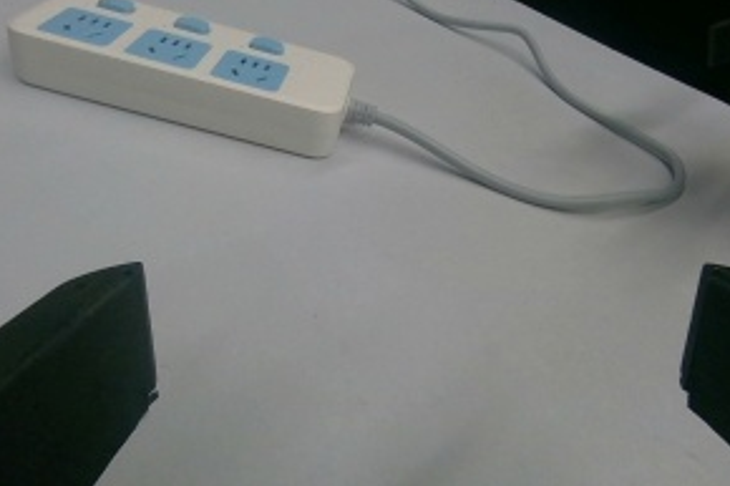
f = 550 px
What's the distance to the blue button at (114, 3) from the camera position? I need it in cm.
29.3
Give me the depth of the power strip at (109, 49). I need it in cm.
26.0
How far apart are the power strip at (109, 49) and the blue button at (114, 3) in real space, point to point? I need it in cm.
5.1
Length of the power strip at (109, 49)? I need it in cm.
16.5
